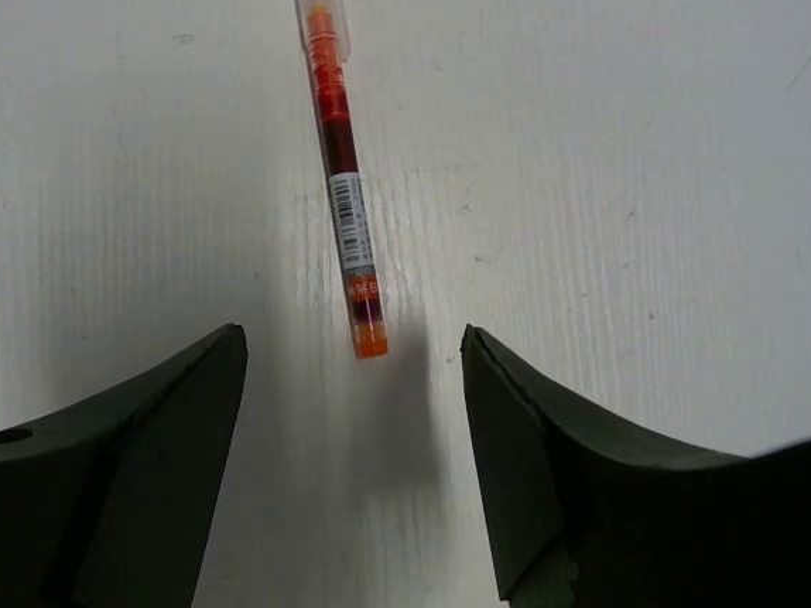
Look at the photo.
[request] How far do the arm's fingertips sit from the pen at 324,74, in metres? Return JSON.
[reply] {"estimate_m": 0.087}
